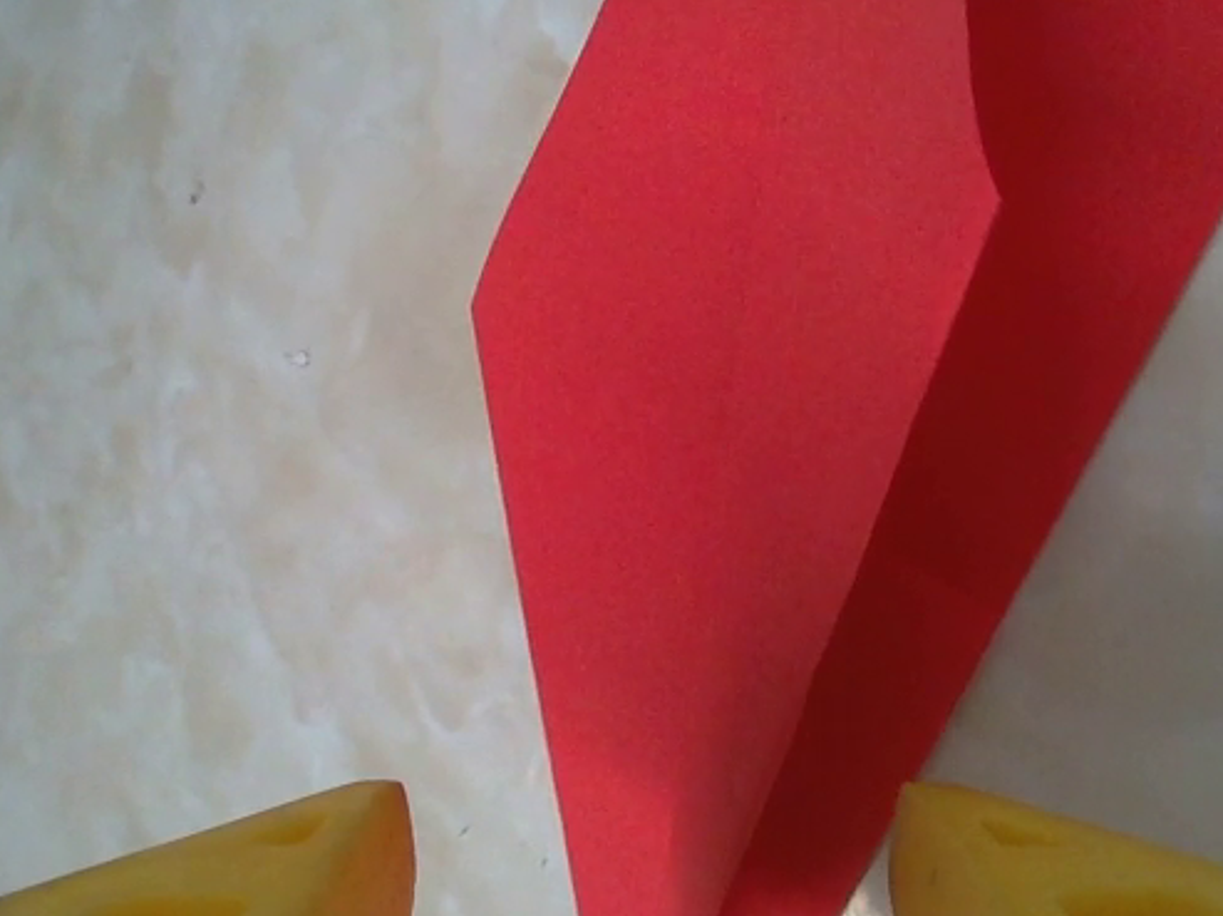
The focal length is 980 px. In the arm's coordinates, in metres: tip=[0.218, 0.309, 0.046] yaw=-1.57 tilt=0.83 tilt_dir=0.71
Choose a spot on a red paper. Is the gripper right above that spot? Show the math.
Red paper: at (728, 281)
Spot straight below the gripper: (801, 784)
Gap right in the image ≈ -0.010 m
Gap up in the image ≈ 0.066 m
Image right, in the arm's axes = (cos(yaw), sin(yaw)) = (cos(-1.57), sin(-1.57)) = (0.001, -1.000)
Image up, in the arm's axes = (-sin(yaw), cos(yaw)) = (1.000, 0.001)
Move = gap right · image right + gap up · image up = -0.010 · (0.001, -1.000) + 0.066 · (1.000, 0.001) = (0.066, 0.010) m
Goal = tip + move = (0.218, 0.309) + (0.066, 0.010) = (0.284, 0.319) m
Distance to move = √(0.066² + 0.010²) = 0.067 m
Lined up (within 0.02 m)? 0.067 ≥ 0.02, so no
